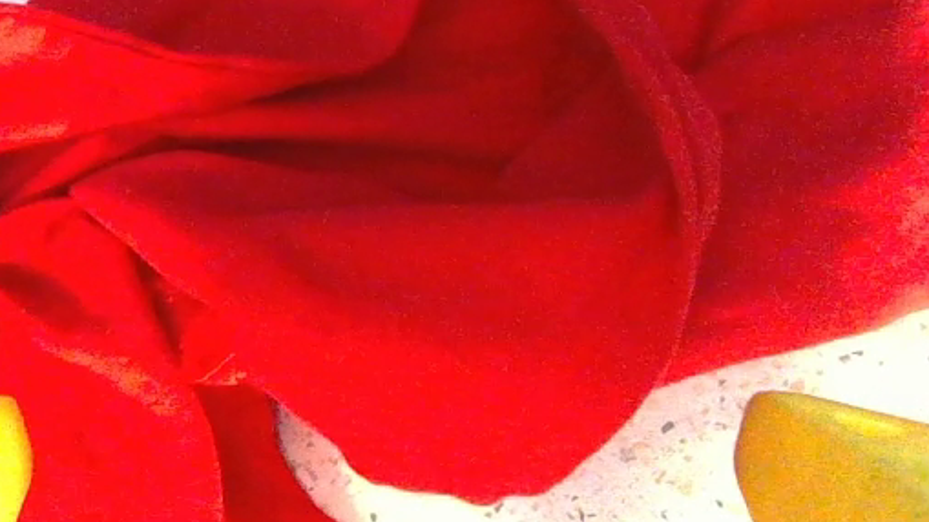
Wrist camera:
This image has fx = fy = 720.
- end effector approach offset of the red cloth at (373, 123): 11 cm.
